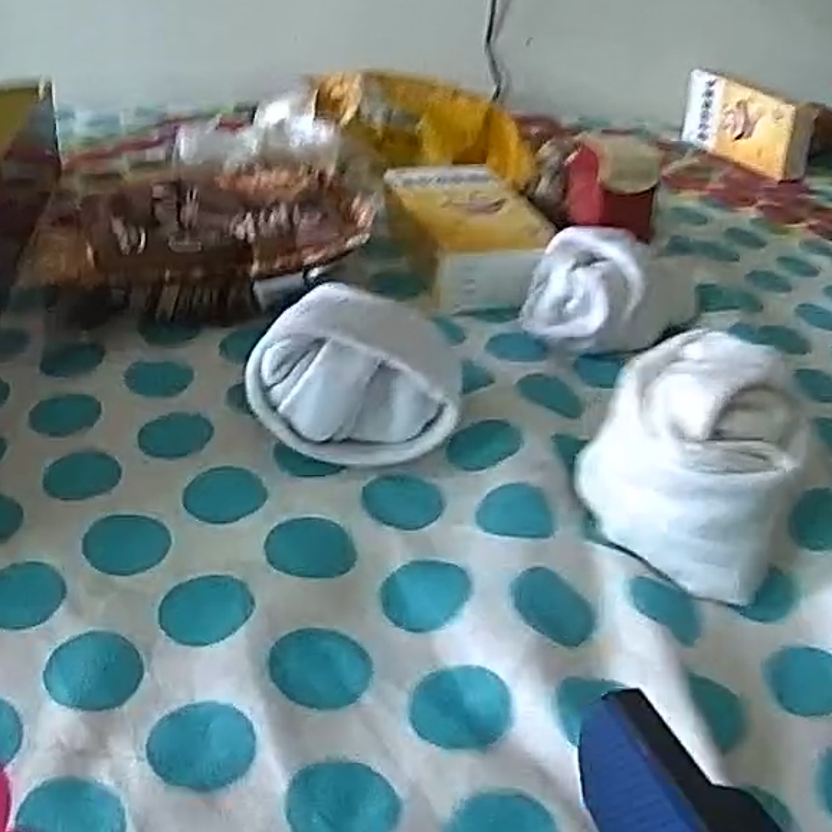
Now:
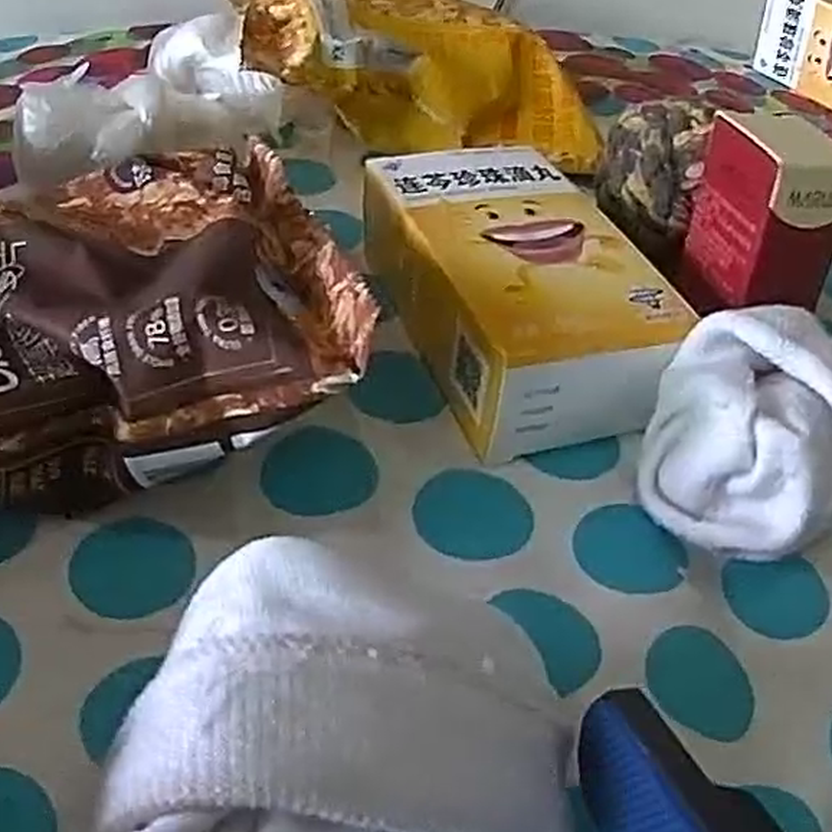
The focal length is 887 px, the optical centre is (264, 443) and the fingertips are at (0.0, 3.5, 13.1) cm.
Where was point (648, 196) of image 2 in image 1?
[551, 190]
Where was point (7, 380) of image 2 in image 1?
[196, 245]
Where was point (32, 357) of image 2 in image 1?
[208, 237]
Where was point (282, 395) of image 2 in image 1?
[333, 248]
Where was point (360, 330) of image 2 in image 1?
[368, 219]
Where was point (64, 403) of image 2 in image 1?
[224, 257]
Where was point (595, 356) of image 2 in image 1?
[499, 252]
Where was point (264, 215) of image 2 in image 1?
[326, 188]
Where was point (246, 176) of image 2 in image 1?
[316, 174]
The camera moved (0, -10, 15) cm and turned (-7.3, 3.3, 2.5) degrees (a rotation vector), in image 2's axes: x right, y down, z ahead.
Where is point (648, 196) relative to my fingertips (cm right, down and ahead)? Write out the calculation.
Match in image 1: (551, 190)
Lens distortion: noticeable, but triangulation still works here
With the camera's turn undone = (551, 190) rotated by (7.3, -3.3, -2.5) degrees = (493, 56)
Shift in x = 493 - 648 = -155 px
Pixels from centre = 493 - 264 = 229 px
Depth = (focal length × move right - pixels from centre × move ahead) / shift = (887 × 0 - 229 × 15) / (-155) = (0 - 3435) / (-155) = -3435 / (-155) = 22.2 cm
Right of the camera ≈ 10.6 cm
Down from the camera ≈ -6.8 cm
From the fingertips = (right, down, depth) - fingertips = (10.6, -6.8, 22.2) - (0.0, 3.5, 13.1) = (10.6, -10.3, 9.1) cm
If I closed now, would that point be between the fingertips? no
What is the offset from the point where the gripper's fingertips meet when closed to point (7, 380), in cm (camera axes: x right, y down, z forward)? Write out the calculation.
Match in image 1: (196, 245)
Lens distortion: small
With the camera's turn undone = (196, 245) rotated by (7.3, -3.3, -2.5) degrees = (129, 125)
Shift in y = 125 - 380 = -255 px
Pixels from centre = 125 - 443 = -318 px
Depth = (focal length × move down - pixels from centre × move ahead) / shift = (887 × (-10) - (-318) × 15) / (-255) = (-8870 - (-4770)) / (-255) = -4100 / (-255) = 16.1 cm
Right of the camera = (x - centre x) × depth / focal length = (7 - 264) × 16.1 / 887 = -4.7 cm
Down from the camera = (y - centre y) × depth / focal length = (380 - 443) × 16.1 / 887 = -1.1 cm
From the fingertips = (right, down, depth) - fingertips = (-4.7, -1.1, 16.1) - (0.0, 3.5, 13.1) = (-4.7, -4.6, 3.0) cm
If I closed now, would that point be between the fingertips? no
